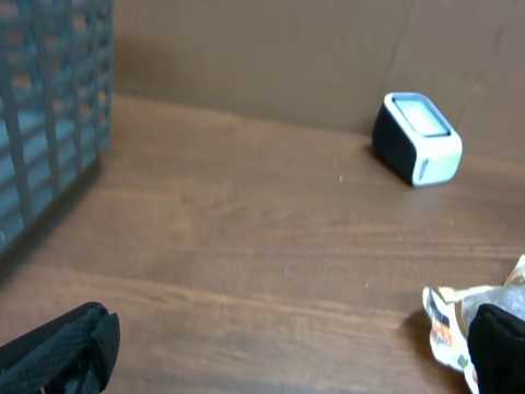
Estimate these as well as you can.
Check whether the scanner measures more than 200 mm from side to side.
No
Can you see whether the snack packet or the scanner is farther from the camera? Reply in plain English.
That's the scanner.
